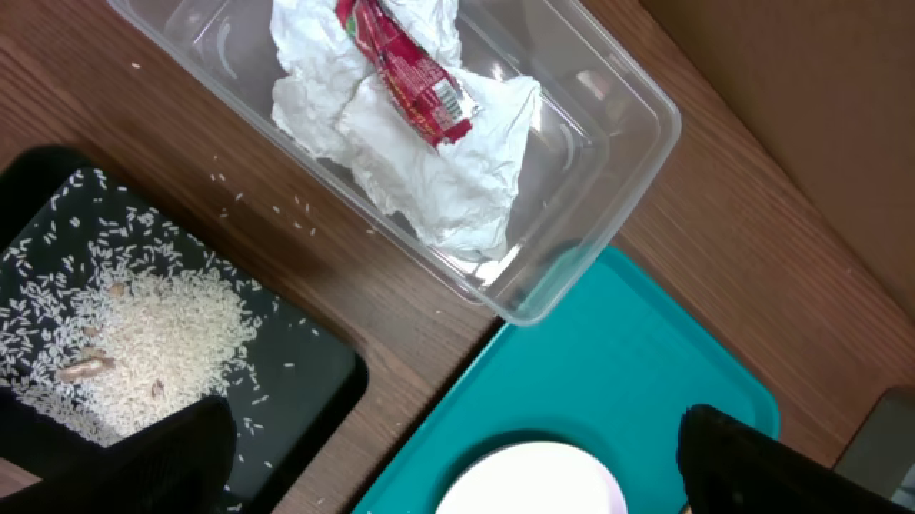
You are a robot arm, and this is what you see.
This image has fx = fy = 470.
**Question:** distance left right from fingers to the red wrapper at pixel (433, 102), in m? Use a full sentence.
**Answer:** Compared with the fingertips, the red wrapper at pixel (433, 102) sits off to the side by 0.019 m to the left.

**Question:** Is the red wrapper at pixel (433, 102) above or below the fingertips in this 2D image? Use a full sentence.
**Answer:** In the 2D image, the red wrapper at pixel (433, 102) is above the fingertips.

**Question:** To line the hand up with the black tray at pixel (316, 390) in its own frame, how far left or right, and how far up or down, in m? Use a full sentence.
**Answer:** To center the black tray at pixel (316, 390) on the tool axis, the gripper moves 0.116 m to the left and 0.189 m down.

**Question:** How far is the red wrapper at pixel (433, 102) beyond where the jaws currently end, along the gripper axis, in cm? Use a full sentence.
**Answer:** Counting only the direction the gripper points, the red wrapper at pixel (433, 102) is ahead of the jaw tips by 29.0 cm.

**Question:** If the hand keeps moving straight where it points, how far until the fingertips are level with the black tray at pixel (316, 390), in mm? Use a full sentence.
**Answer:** The approach depth from the fingertips to the black tray at pixel (316, 390) is about 218 mm.

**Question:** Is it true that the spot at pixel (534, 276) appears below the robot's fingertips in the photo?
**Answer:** No.

